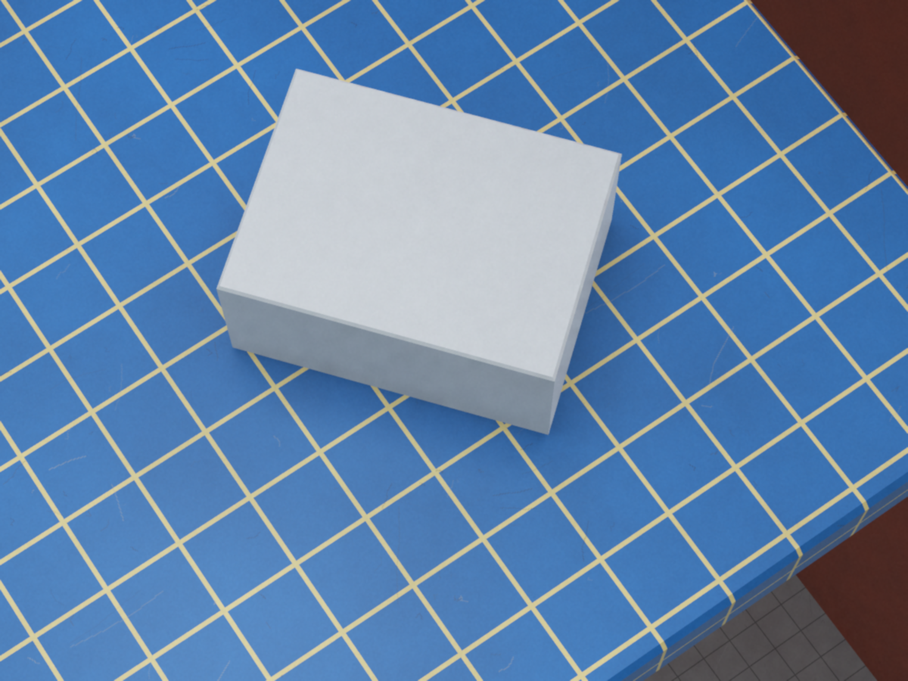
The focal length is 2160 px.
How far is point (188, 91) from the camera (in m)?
0.649
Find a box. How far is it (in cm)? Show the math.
Position in the image: (419, 250)
Edge pixels: (248, 201), (589, 295)
Size in the image = √((589 − 248)² + (295 − 201)²) = 354 px
True size ≈ 9.7 cm
Distance = focal length × true size / size in the image = 2160 × 9.7 / 354 = 59.2 cm
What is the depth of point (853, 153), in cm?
64.1
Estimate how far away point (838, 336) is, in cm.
62.0
